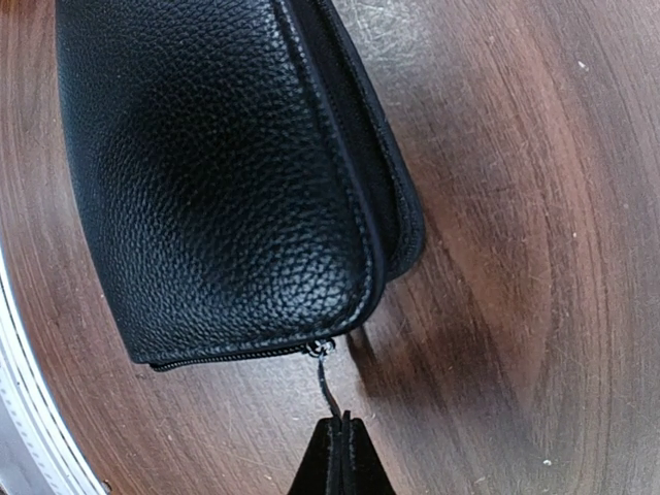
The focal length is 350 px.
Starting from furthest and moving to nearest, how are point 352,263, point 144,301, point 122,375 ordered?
point 122,375 > point 144,301 > point 352,263

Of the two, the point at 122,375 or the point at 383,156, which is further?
the point at 122,375

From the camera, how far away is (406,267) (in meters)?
0.09

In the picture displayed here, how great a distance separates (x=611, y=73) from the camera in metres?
0.07

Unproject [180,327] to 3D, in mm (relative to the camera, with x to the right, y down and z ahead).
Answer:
(-39, 21, 81)

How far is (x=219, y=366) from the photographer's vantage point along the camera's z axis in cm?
11.9

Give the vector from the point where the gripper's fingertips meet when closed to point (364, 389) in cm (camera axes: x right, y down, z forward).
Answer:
(0.8, -0.9, 1.3)

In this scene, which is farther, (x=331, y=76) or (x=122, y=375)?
(x=122, y=375)

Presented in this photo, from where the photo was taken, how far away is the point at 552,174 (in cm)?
8.3

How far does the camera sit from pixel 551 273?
86mm

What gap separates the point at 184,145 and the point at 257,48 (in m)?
0.03

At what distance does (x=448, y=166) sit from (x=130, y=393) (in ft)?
0.54

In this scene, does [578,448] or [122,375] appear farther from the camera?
[122,375]

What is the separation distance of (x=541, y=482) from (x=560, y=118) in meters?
0.12

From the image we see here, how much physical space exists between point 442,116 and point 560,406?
0.322 feet

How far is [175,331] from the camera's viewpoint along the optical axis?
0.271ft

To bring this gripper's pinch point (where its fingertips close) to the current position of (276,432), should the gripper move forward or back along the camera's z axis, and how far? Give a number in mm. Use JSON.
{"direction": "forward", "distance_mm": 25}

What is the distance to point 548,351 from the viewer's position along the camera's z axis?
8.9 centimetres

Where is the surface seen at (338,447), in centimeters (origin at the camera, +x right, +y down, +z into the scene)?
(0.1, 4.9, 7.5)

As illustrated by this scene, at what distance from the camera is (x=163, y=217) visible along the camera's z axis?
7.7 centimetres

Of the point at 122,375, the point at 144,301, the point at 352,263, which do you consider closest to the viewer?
the point at 352,263

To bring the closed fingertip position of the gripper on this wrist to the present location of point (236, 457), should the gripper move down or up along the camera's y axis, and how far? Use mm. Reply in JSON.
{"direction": "down", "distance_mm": 35}

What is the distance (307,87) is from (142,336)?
81 mm

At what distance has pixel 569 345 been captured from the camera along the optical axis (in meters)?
0.09

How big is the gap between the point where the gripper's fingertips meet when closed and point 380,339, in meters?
0.03

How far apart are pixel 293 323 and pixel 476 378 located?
0.06m

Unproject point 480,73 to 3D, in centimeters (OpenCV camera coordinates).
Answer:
(4.0, -4.8, 8.4)
